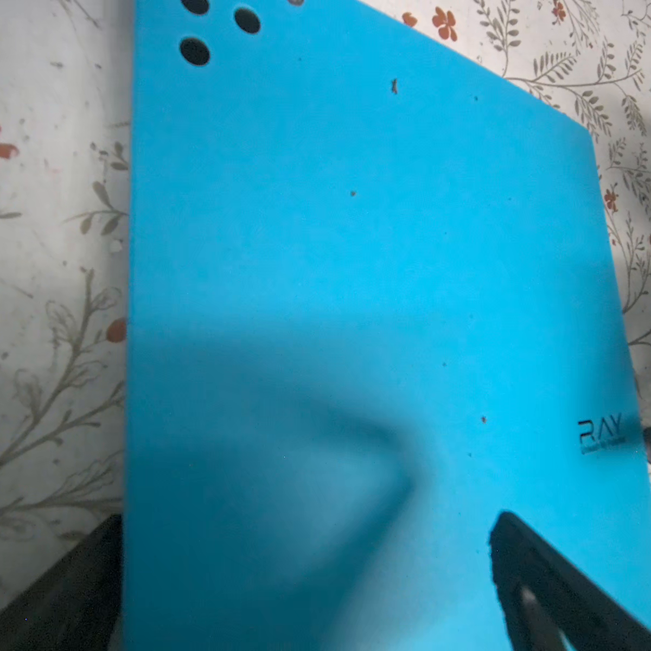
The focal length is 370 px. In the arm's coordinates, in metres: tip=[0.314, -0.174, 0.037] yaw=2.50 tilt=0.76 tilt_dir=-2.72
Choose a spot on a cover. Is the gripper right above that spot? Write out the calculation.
Cover: at (452, 478)
Where the gripper would land: (299, 530)
Gap right in the picture ≈ 0.055 m
Gap up in the picture ≈ 0.008 m
Picture right, in the arm's axes = (cos(yaw), sin(yaw)) = (cos(2.50), sin(2.50)) = (-0.801, 0.598)
Picture up, in the arm's axes = (-sin(yaw), cos(yaw)) = (-0.598, -0.801)
Move = gap right × picture right + gap up × picture up = 0.055 × (-0.801, 0.598) + 0.008 × (-0.598, -0.801) = (-0.049, 0.026) m
Target = tip + move = (0.314, -0.174) + (-0.049, 0.026) = (0.265, -0.148) m
Length of the move = √((-0.049)² + 0.026²) = 0.055 m
Lined up (within 0.02 m)? 0.055 ≥ 0.02, so no
